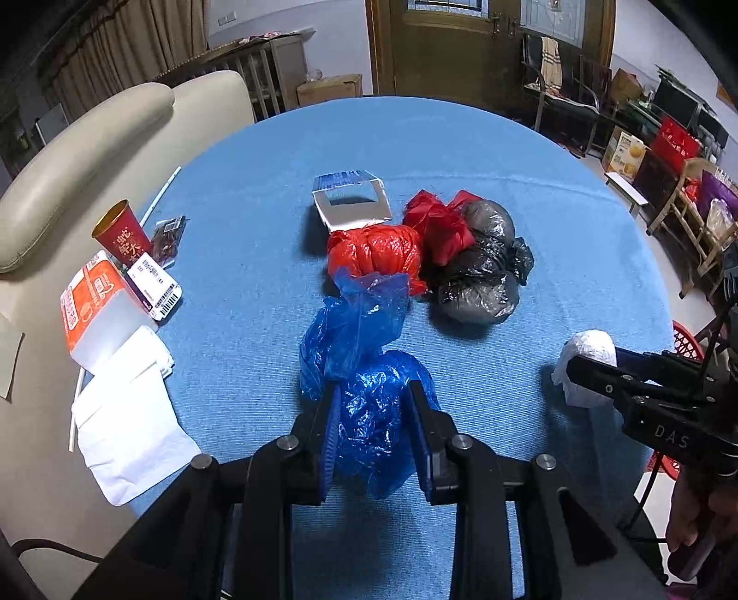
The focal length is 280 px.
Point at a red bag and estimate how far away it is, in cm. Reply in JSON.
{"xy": [375, 249], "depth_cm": 19.8}
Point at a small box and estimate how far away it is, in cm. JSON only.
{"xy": [344, 86], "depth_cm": 155.8}
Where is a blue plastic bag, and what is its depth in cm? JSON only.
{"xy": [342, 345], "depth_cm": 12.6}
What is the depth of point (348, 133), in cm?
41.6
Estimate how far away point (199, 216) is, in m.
0.329
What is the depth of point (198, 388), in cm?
19.9
